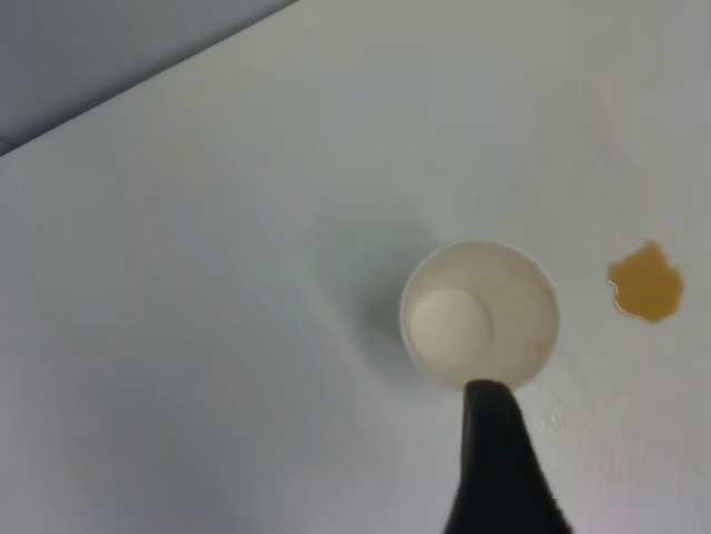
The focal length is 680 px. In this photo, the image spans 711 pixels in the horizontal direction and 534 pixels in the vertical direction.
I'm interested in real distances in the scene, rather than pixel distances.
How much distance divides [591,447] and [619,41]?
11.83 inches

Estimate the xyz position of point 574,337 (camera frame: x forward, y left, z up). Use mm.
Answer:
(485, -150, -44)

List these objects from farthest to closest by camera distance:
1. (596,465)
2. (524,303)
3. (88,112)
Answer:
1. (88,112)
2. (596,465)
3. (524,303)

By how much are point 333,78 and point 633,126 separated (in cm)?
22.5

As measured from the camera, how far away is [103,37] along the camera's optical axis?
0.463 meters

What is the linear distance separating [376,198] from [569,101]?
0.531 ft

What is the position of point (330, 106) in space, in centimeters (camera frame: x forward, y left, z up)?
(50.8, 2.4, 12.6)

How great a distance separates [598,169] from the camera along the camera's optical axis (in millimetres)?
502

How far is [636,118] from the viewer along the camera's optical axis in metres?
0.509

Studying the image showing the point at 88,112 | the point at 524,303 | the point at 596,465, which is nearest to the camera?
the point at 524,303

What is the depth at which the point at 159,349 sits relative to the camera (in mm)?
482

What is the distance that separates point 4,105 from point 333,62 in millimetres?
232

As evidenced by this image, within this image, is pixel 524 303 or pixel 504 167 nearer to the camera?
pixel 524 303

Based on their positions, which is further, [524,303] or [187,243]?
[187,243]

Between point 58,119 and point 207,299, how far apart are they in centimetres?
18.2

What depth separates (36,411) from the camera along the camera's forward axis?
476 millimetres

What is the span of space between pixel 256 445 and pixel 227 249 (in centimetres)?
14.0

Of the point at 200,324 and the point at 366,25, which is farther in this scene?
the point at 366,25

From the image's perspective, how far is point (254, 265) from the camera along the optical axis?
0.491m

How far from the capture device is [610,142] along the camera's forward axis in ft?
1.660

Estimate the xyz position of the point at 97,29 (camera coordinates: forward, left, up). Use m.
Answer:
(0.453, 0.175, 0.162)

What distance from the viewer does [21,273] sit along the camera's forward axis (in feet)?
1.602

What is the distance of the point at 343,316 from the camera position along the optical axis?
48.6 cm
